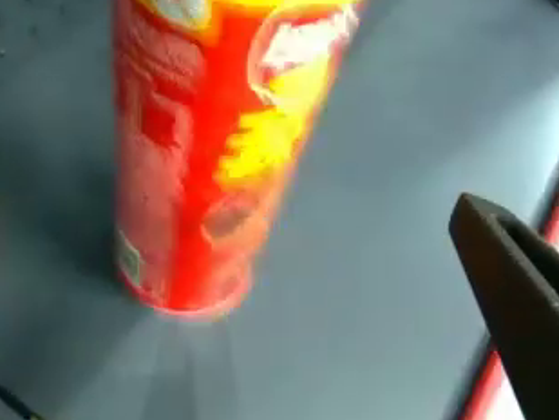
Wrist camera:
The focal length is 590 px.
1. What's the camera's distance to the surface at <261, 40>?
The distance between the camera and the surface at <261, 40> comes out to 0.141 metres.
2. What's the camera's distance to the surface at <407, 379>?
The surface at <407, 379> appears at a camera distance of 0.275 metres.
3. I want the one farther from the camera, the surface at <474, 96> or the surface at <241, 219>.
Measured from the camera, the farther of the surface at <474, 96> and the surface at <241, 219> is the surface at <474, 96>.
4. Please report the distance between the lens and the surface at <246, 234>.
The surface at <246, 234> is at a depth of 0.222 metres.
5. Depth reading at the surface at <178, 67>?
The camera sees the surface at <178, 67> at a depth of 0.149 metres.
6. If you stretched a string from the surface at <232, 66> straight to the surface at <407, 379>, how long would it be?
From the surface at <232, 66> to the surface at <407, 379> it is 0.184 metres.
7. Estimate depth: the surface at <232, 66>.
Looking through the camera, the surface at <232, 66> is about 0.146 metres away.
